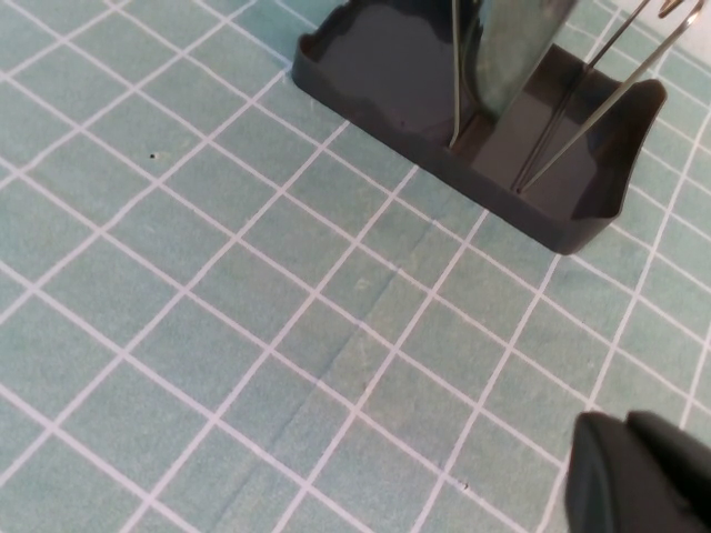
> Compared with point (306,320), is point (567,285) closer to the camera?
no
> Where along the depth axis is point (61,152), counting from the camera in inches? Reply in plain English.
It's roughly 12.9 inches from the lens.
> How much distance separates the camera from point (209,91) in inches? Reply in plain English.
It's roughly 14.7 inches from the lens.
